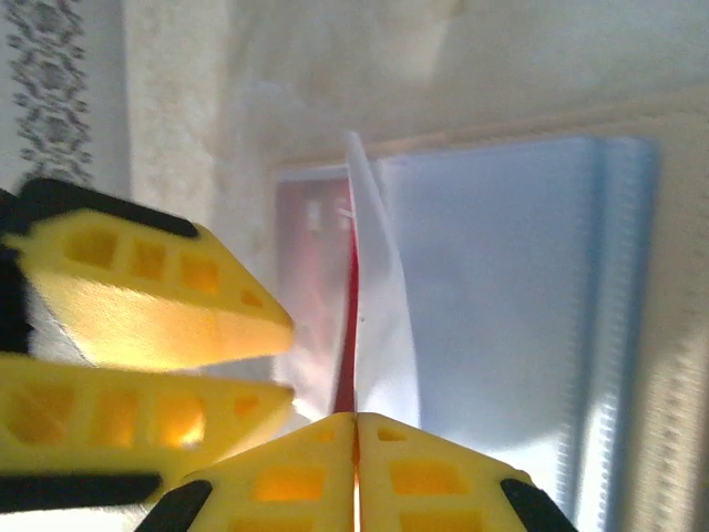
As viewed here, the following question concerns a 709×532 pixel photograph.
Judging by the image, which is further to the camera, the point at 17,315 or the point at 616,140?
the point at 17,315

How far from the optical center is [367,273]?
0.433ft

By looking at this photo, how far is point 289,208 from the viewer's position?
0.615ft

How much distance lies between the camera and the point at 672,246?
75 millimetres

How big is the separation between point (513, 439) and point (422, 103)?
8.8 centimetres

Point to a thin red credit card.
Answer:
(352, 333)

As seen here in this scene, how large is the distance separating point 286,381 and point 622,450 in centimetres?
14.6

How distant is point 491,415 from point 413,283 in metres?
0.038

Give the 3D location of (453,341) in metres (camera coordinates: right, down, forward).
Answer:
(0.024, 0.018, 0.108)

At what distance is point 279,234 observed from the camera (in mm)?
198

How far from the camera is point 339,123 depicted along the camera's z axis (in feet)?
0.501

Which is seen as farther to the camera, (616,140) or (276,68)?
(276,68)

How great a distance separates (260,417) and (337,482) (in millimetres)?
38

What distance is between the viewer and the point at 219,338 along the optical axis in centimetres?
11.7

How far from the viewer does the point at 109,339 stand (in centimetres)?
11.3

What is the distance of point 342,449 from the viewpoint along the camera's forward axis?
0.239 ft

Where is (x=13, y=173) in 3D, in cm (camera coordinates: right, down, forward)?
(-39.5, -11.3, 49.9)
